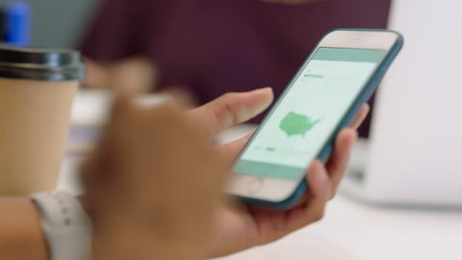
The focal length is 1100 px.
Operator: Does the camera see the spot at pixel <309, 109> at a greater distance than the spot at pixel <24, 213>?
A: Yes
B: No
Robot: A
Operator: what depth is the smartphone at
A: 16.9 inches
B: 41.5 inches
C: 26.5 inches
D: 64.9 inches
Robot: C
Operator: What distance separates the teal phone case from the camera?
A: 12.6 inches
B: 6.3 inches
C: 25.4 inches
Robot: C
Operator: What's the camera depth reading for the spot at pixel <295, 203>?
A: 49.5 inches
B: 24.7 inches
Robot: B
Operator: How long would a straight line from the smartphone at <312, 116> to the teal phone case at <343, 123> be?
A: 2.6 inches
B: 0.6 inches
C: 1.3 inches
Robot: C
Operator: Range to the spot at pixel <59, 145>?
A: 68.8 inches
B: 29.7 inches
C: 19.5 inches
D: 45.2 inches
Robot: B
